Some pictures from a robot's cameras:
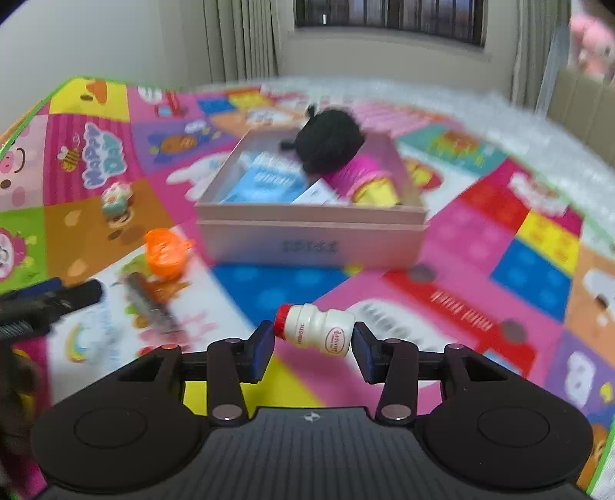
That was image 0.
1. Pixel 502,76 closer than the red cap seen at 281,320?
No
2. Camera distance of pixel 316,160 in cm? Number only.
30
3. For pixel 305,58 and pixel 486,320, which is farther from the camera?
pixel 305,58
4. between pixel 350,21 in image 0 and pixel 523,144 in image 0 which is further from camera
pixel 350,21 in image 0
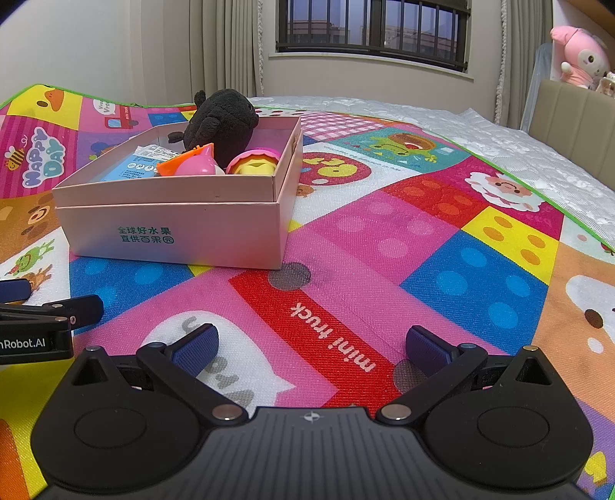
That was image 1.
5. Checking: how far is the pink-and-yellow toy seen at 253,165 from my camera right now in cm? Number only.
22
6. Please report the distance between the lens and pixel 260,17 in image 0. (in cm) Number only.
136
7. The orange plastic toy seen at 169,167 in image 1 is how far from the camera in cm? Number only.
20
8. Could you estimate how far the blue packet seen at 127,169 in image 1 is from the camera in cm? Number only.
21
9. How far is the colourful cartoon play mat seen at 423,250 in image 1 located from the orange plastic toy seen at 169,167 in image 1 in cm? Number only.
21
